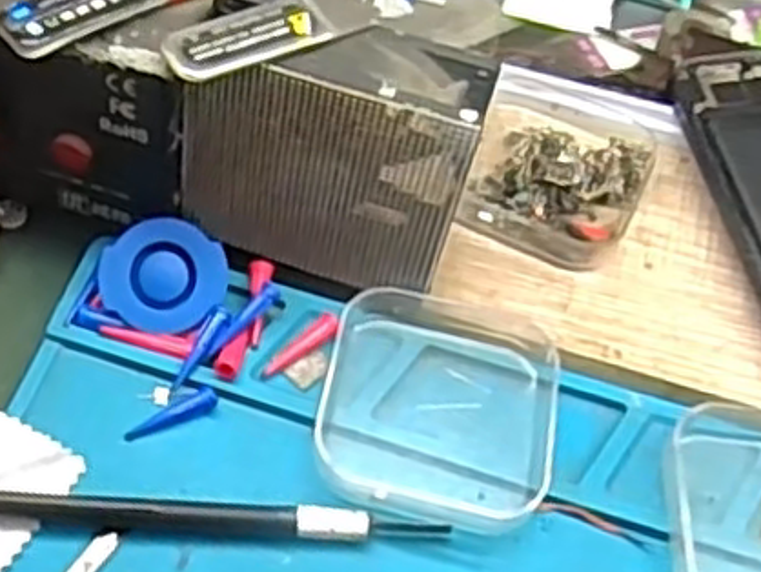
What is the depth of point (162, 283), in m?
0.333
